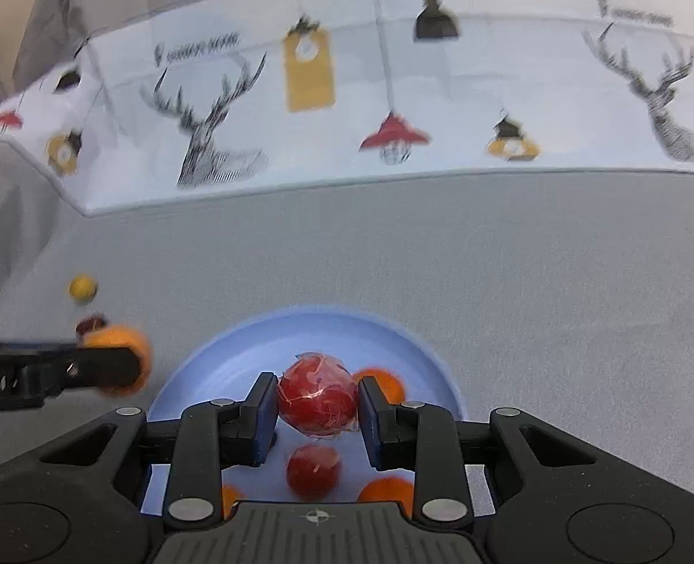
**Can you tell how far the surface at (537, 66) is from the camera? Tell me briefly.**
Somewhere near 45.1 cm.

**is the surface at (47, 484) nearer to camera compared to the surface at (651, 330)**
Yes

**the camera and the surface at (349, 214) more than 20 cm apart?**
Yes

